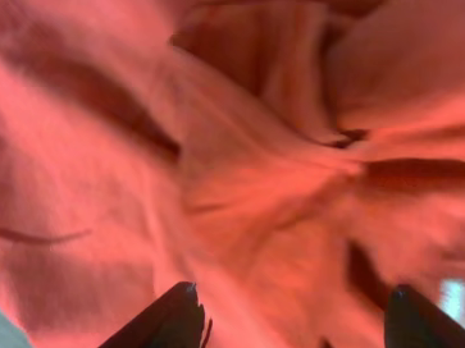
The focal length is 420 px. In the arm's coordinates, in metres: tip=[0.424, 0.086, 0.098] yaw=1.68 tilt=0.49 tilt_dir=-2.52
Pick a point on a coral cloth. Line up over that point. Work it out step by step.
Coral cloth: at (293, 114)
Where the gripper would land: (339, 239)
Offset right in the picture ~ -0.014 m
Offset up in the picture ~ 0.048 m
Picture right, in the arm's axes = (cos(yaw), sin(yaw)) = (cos(1.68), sin(1.68)) = (-0.109, 0.994)
Picture up, in the arm's axes = (-sin(yaw), cos(yaw)) = (-0.994, -0.109)
Move = offset right * picture right + offset up * picture up = -0.014 * (-0.109, 0.994) + 0.048 * (-0.994, -0.109) = (-0.046, -0.019) m
Target = tip + move = (0.424, 0.086) + (-0.046, -0.019) = (0.378, 0.067) m
Distance to move = sqrt((-0.046)**2 + (-0.019)**2) = 0.050 m
Lined up before moving (within 0.02 m)? 0.050 >= 0.02, so no
